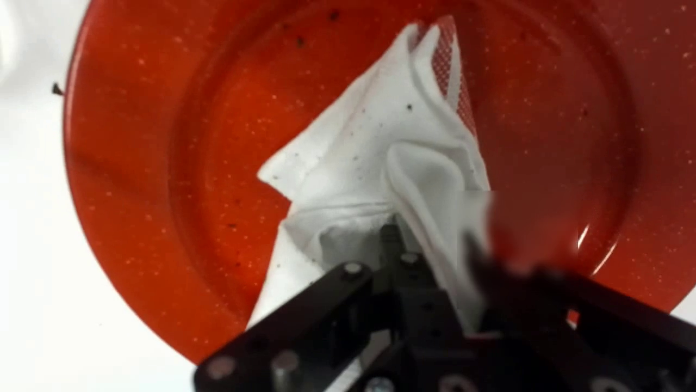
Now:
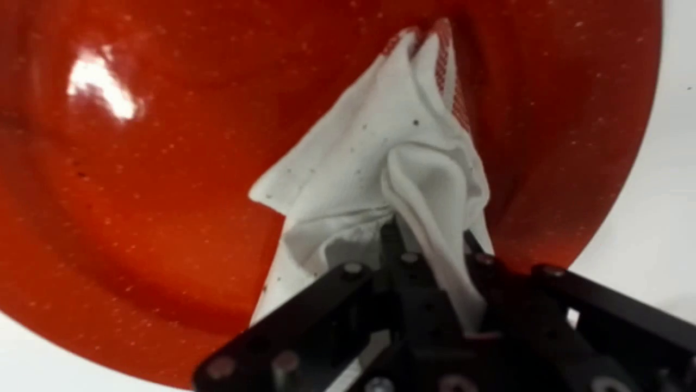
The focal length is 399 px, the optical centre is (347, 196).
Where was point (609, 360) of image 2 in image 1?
on the gripper
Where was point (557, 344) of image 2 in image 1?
on the gripper
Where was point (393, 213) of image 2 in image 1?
moved
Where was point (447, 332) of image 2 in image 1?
on the gripper
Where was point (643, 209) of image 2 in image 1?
out of view
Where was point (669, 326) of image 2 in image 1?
on the gripper
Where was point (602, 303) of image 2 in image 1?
on the gripper
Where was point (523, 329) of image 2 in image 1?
on the gripper
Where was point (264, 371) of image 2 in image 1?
on the gripper
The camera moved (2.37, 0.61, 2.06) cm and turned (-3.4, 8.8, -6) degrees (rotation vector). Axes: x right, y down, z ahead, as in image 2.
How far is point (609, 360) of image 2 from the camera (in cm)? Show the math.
Match in image 1: it moves with the camera, so can't triangulate
Estimated depth ≈ 7.9 cm
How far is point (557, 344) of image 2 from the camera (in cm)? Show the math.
Match in image 1: it moves with the camera, so can't triangulate
Estimated depth ≈ 8.6 cm
